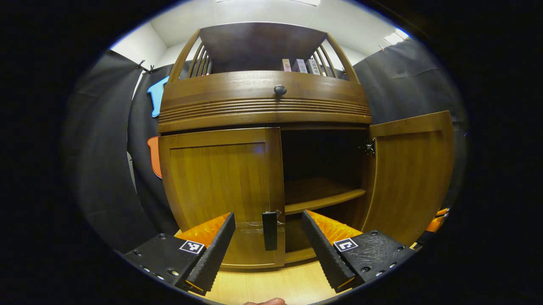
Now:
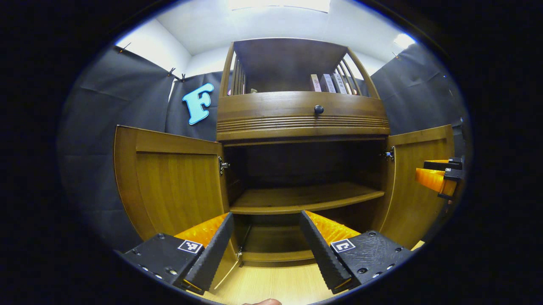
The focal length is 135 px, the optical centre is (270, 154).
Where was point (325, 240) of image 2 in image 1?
on the gripper
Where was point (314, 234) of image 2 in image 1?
on the gripper
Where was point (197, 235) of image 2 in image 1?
on the gripper
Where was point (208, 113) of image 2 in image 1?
hidden
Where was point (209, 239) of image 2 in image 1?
on the gripper
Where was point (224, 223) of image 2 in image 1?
on the gripper
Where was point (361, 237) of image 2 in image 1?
on the gripper
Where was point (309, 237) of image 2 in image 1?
on the gripper
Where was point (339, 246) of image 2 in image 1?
on the gripper
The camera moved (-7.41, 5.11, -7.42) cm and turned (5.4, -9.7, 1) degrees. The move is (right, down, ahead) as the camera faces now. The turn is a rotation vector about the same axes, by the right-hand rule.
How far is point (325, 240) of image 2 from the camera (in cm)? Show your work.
Same point in image 1: it moves with the camera, so can't triangulate
Depth by eye ≈ 7.0 cm
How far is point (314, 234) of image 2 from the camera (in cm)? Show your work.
Same point in image 1: it moves with the camera, so can't triangulate
Depth by eye ≈ 8.3 cm
